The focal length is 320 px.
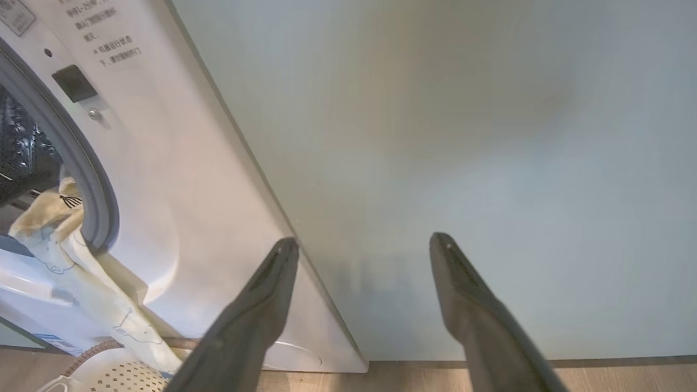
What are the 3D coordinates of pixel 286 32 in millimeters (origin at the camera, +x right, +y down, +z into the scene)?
(-31, -82, 162)

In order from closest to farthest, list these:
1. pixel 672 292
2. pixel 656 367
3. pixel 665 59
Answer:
pixel 665 59
pixel 672 292
pixel 656 367

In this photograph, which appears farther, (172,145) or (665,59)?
(172,145)

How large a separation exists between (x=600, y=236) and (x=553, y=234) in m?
0.04

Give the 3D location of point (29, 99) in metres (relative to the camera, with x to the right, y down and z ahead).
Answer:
(-0.232, -0.070, 0.234)

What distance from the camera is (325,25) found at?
157 millimetres

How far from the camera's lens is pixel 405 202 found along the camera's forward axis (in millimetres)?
227

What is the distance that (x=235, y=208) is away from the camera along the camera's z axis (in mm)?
255

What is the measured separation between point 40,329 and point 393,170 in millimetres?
677

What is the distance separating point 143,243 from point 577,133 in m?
0.39

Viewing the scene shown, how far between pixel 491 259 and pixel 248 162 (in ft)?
0.67

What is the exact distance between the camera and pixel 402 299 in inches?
12.24

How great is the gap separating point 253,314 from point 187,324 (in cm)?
41.5

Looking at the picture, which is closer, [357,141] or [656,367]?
[357,141]

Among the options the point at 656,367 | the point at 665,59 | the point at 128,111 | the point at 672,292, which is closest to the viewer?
the point at 665,59

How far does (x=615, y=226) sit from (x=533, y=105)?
12.5cm

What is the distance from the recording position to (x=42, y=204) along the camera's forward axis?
16.33 inches

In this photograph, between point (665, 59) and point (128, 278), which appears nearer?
point (665, 59)

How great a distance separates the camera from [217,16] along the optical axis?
162mm

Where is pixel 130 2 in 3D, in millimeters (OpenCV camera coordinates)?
(-110, -98, 164)

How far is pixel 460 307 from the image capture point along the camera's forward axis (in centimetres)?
7.7

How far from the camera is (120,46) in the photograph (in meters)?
0.18

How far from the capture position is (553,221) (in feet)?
0.72
